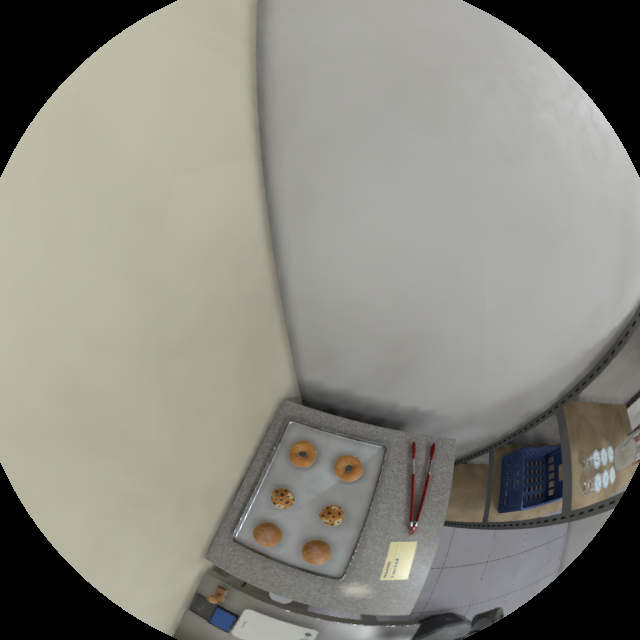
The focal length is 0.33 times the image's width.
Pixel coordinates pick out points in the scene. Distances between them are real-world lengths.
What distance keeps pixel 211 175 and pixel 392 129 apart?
255mm

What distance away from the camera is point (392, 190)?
26.2 cm

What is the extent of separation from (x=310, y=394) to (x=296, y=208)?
0.685 m

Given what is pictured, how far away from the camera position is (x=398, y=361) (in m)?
0.508

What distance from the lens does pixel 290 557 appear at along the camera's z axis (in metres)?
0.280

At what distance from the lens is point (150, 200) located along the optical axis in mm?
141

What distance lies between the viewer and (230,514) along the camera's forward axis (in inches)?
14.17

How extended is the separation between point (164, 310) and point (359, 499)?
23.44 inches

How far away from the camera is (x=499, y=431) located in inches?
23.41

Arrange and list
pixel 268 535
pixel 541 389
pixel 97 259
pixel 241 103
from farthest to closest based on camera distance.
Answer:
pixel 541 389
pixel 268 535
pixel 241 103
pixel 97 259

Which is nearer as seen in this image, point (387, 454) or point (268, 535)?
point (268, 535)

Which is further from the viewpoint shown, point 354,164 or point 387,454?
point 387,454

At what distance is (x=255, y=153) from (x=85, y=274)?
304 millimetres

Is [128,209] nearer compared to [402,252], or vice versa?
[128,209]

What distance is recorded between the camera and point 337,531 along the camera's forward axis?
340 mm

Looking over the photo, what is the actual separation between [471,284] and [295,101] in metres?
0.427

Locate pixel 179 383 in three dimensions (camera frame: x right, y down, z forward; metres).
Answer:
(-0.194, 0.088, 0.238)

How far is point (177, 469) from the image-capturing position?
0.226m

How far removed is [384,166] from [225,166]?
8.94 inches

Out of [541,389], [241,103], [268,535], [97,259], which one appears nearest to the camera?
[97,259]

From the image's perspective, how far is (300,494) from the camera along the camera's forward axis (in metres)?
0.421

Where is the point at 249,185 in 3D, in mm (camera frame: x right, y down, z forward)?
(-114, -218, 281)

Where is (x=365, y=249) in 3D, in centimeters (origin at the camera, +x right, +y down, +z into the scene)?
(7.9, -12.2, 34.6)
